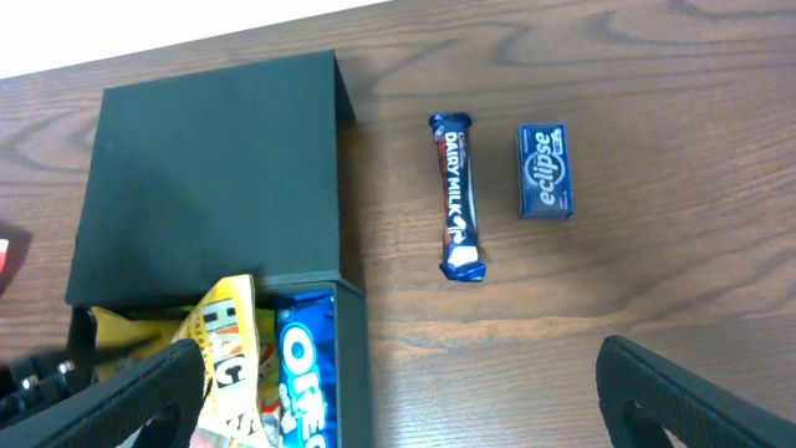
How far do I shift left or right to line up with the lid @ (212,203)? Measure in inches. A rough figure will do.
About 5 in left.
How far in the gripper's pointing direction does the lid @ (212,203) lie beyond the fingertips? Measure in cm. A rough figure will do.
20 cm in the pointing direction.
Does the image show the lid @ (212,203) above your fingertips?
Yes.
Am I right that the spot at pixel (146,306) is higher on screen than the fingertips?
Yes.
